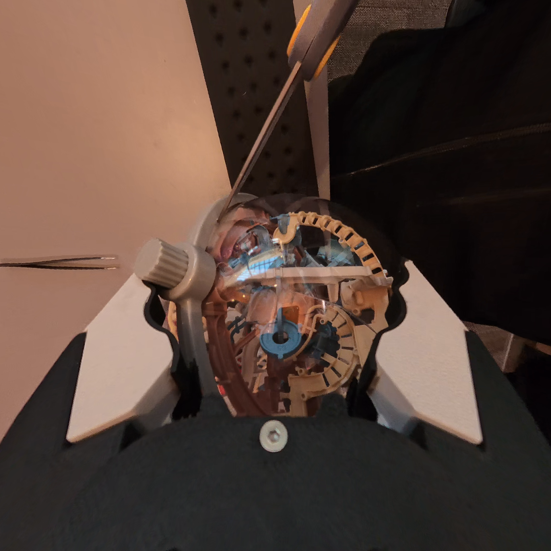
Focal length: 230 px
farther of the spot at pixel 253,238 and the spot at pixel 438,63 ... the spot at pixel 438,63
the spot at pixel 440,383 camera distance ... 6 centimetres
3D dist the spot at pixel 253,238 to the spot at pixel 438,63 ... 27 centimetres
the spot at pixel 333,272 camera distance ... 13 centimetres
the spot at pixel 345,275 camera depth ... 13 centimetres
true distance the spot at pixel 169,191 to the spot at pixel 440,383 ... 30 centimetres
estimated 3D distance, the spot at pixel 441,246 to the spot at pixel 333,272 ... 19 centimetres
distance camera to the spot at pixel 441,246 ... 24 centimetres
